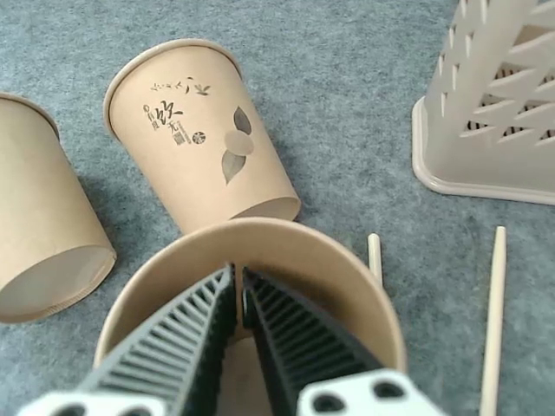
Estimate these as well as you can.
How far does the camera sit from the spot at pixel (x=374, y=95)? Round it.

Approximately 25 cm

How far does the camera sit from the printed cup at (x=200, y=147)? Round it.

Approximately 16 cm

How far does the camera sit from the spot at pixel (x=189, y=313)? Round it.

Approximately 10 cm

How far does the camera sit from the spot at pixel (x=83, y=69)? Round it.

Approximately 28 cm

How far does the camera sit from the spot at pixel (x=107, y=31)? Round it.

Approximately 30 cm

